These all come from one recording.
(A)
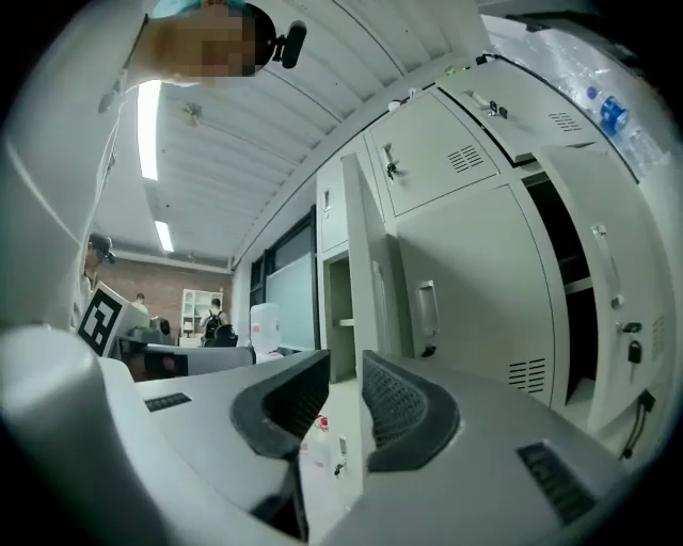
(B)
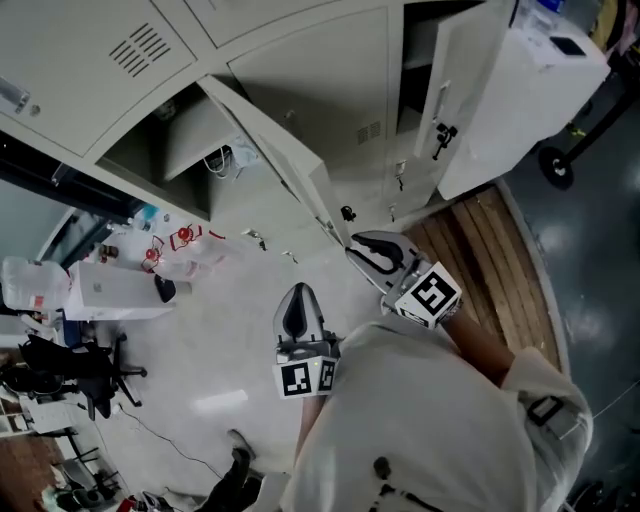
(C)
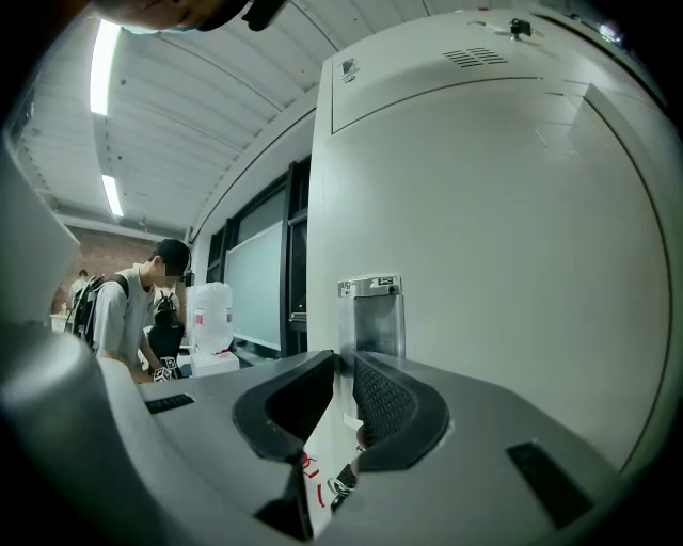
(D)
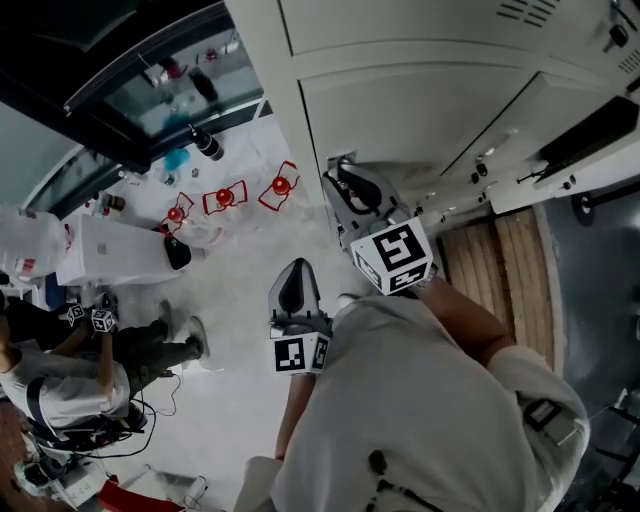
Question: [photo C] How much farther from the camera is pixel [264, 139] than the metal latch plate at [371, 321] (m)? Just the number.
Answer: 1.15

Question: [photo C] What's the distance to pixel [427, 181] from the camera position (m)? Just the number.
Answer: 0.10

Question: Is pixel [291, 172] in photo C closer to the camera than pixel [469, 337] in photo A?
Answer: No.

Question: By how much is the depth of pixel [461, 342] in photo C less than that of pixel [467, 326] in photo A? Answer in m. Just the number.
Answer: 0.15

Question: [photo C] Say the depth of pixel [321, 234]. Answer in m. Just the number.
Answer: 0.14

